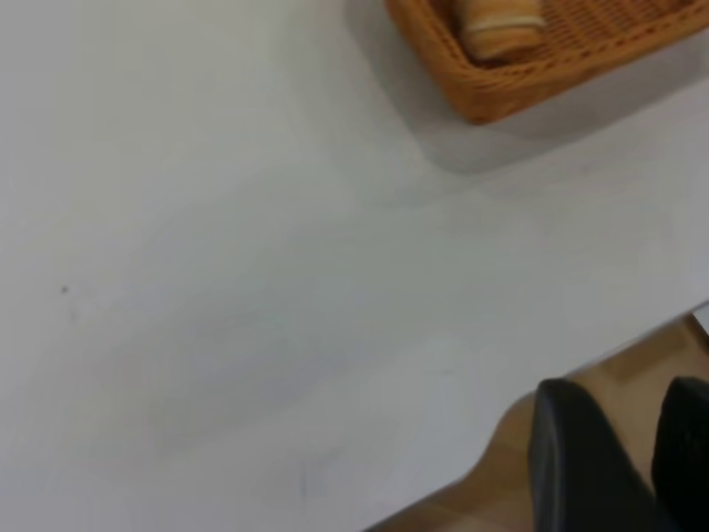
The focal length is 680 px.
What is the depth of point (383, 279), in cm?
45.4
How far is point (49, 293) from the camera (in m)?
0.46
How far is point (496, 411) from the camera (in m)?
0.41
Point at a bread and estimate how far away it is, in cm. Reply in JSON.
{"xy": [501, 28], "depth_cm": 46.6}
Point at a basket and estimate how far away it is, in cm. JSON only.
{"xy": [533, 90], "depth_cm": 42.0}
